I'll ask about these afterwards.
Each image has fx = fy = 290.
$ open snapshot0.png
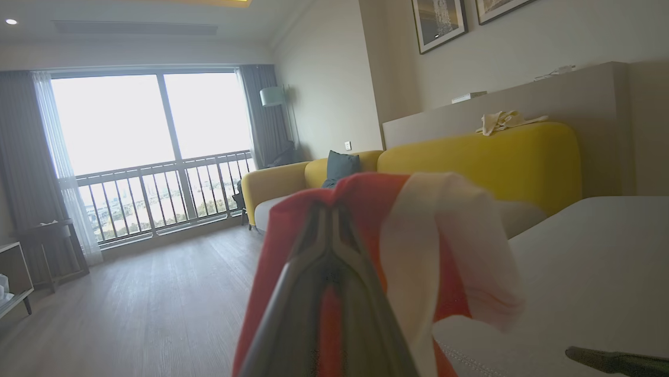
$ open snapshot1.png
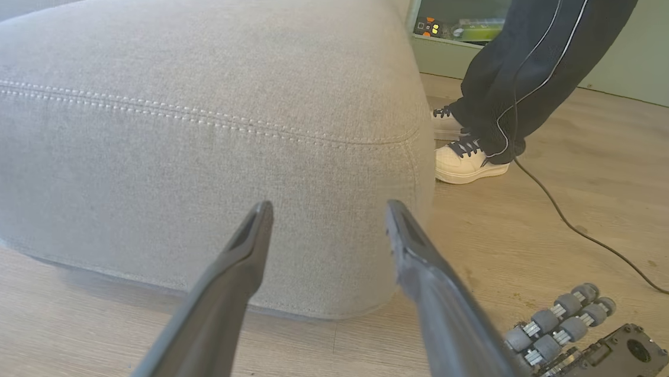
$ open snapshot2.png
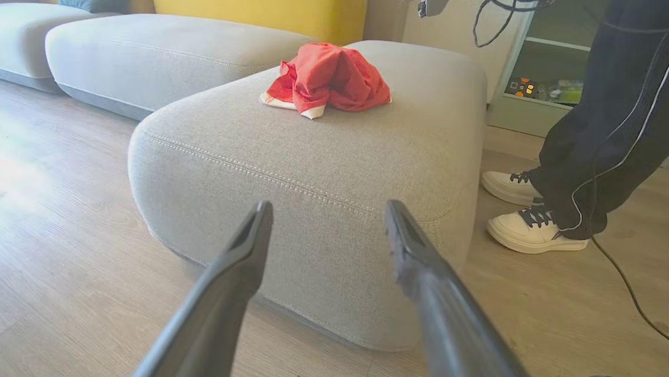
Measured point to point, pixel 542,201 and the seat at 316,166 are 2.5 ft apart.
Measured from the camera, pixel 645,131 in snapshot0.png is 3.9 ft away.
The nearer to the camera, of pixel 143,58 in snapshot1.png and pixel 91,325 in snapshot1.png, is pixel 143,58 in snapshot1.png.
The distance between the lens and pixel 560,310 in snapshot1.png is 1.0 ft.
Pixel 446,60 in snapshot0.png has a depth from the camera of 6.4 ft.
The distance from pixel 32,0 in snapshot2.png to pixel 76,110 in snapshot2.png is 4.0 ft.
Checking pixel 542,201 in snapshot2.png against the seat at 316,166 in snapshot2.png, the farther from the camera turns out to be pixel 542,201 in snapshot2.png.
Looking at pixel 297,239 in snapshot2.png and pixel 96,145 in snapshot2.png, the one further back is pixel 96,145 in snapshot2.png.
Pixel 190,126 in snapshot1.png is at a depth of 0.8 ft.
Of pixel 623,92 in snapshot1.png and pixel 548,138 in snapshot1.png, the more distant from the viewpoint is pixel 623,92 in snapshot1.png.
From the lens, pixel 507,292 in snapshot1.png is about 1.8 ft away.
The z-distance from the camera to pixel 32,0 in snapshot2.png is 5.3 ft.
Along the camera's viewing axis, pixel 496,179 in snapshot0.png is 4.3 ft out.
